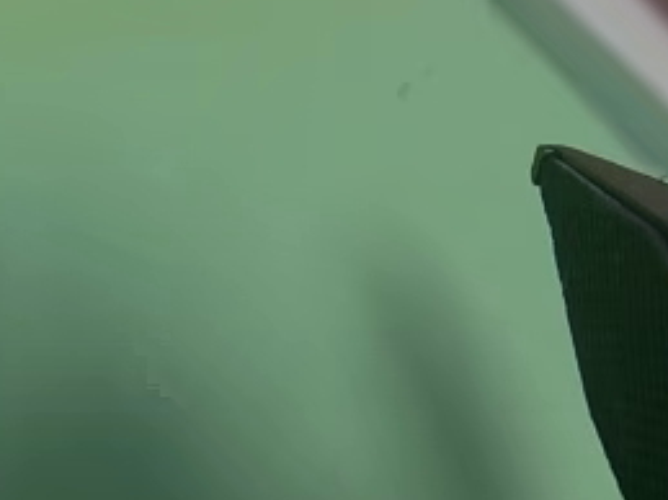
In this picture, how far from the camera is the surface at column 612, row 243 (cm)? 11.4 centimeters
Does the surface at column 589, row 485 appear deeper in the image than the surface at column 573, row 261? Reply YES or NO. YES
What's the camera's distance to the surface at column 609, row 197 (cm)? 11.6 centimeters
